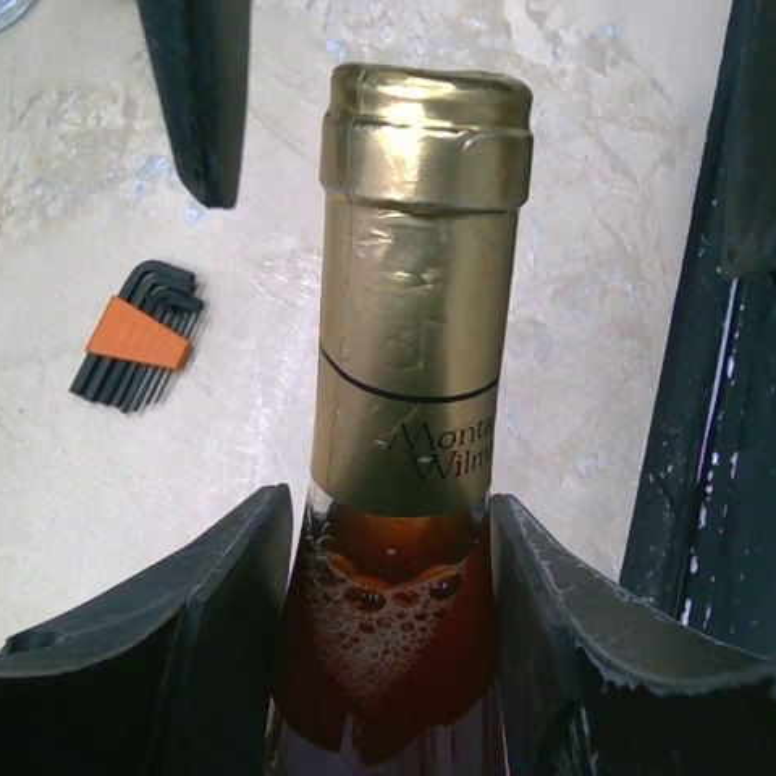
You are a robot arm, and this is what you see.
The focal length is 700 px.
Operator: Check whether the gold foil cap @ x=424, y=128 measures more than 0.04 m from side to side.
Robot: Nope.
Operator: How much length does the gold foil cap @ x=424, y=128 have? Report lengths in m. Digits only.
Robot: 0.027
Operator: what depth is the wine bottle @ x=385, y=658 at
Report lengths in m. Digits only.
Robot: 0.117
